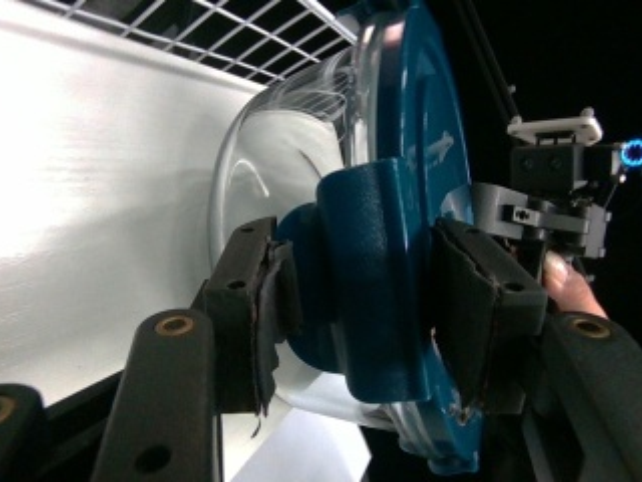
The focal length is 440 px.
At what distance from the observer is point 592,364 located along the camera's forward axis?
5.7cm

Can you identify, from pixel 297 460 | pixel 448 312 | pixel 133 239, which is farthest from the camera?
pixel 297 460

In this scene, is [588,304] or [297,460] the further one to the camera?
[297,460]

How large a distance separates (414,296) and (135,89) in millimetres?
445

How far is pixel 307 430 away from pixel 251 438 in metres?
0.106

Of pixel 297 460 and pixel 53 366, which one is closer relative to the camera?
pixel 53 366

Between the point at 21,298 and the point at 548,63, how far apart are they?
1175 millimetres

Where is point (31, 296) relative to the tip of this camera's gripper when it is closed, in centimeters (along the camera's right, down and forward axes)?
(-19.5, 2.9, 16.1)

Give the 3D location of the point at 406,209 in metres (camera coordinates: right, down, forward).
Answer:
(0.018, -0.007, 0.095)

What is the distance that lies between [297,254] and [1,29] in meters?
0.388

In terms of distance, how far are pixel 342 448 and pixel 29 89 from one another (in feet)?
1.669

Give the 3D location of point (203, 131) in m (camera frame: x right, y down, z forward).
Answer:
(-0.141, -0.132, 0.519)

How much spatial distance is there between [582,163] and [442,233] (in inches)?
8.72

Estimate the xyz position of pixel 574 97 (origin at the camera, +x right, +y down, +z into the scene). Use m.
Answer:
(0.607, -0.344, 1.043)

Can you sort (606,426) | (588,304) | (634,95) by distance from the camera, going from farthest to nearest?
(634,95), (588,304), (606,426)

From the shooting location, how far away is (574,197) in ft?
0.898

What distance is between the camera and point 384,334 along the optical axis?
9.8cm

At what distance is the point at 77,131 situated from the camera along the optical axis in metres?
0.364

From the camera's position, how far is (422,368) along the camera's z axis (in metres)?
0.100

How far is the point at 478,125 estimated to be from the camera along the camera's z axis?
1.100 meters

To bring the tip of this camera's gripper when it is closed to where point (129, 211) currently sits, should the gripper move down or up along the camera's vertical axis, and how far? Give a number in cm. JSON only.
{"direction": "up", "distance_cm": 3.2}

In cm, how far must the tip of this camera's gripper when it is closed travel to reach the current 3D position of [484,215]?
11.4

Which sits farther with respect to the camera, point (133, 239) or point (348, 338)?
point (133, 239)

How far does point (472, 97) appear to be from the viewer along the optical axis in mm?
1100

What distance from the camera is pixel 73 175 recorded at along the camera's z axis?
0.339 metres

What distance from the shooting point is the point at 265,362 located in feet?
0.269

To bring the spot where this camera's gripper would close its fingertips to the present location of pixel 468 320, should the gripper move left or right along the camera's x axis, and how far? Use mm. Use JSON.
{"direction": "right", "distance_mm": 18}
